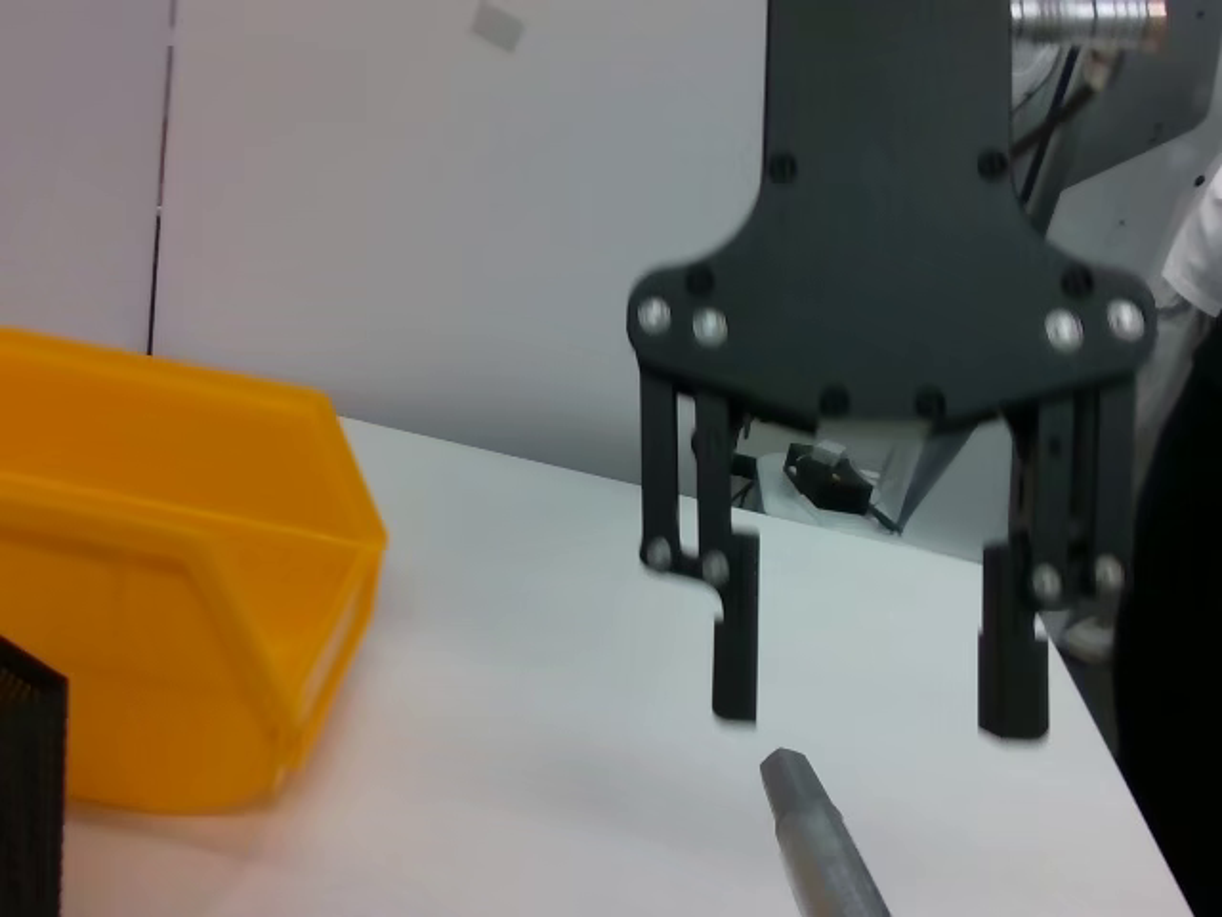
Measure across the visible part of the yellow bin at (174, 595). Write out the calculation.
Physical span ≈ 17.6 cm
Edges: (193, 367), (193, 812)
Span in pixels = 812 - 367 = 445 px
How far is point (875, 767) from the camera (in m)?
0.529
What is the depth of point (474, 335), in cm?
80.1
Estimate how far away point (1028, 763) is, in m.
0.562
